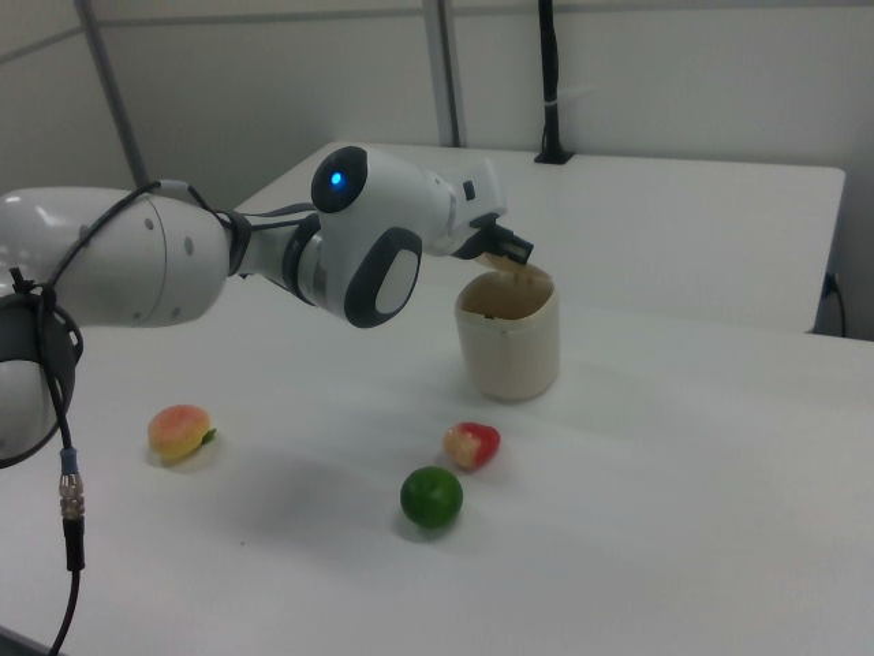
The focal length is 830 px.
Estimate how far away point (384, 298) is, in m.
0.833
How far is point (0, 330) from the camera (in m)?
0.524
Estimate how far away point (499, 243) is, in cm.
96.8
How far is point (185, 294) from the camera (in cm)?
65.4
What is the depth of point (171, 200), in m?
0.667
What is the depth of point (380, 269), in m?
0.815
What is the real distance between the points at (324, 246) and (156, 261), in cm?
21.7
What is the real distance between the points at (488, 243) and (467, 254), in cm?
2.7
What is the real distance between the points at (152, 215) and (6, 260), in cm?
11.0
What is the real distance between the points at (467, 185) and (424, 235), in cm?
7.4
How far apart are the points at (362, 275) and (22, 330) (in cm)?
34.5
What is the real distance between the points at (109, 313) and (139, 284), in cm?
3.2
